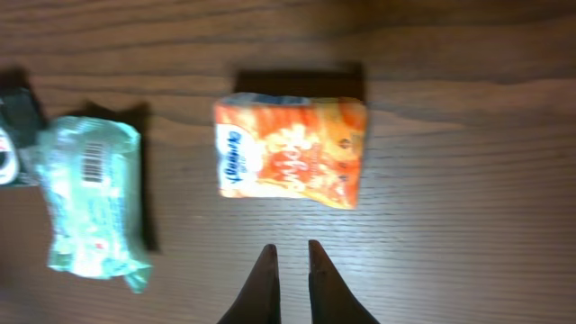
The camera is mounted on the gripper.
The spot at (x=171, y=173) vs the spot at (x=238, y=136), which is nearer the lens? It looks like the spot at (x=238, y=136) is nearer.
please estimate depth for the spot at (x=499, y=76)
Use inches. That's 5.3 in.
What's the range from the camera to the spot at (x=286, y=202)? Use inches. It's roughly 7.3 in from the lens.
So how far away from us is the spot at (x=401, y=241) in this picture? Use inches. 6.9 in from the camera.
